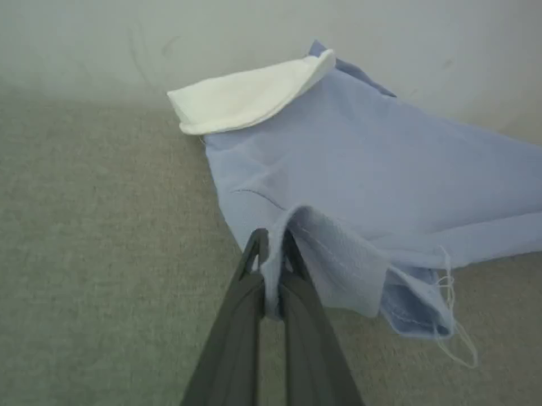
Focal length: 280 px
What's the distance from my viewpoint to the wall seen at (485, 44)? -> 0.335 metres
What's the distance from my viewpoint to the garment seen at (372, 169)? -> 0.225 metres
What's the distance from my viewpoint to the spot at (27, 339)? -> 0.128 metres
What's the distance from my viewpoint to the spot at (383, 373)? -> 0.149 metres
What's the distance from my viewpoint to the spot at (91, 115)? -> 0.218 metres
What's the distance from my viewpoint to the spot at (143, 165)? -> 0.199 metres
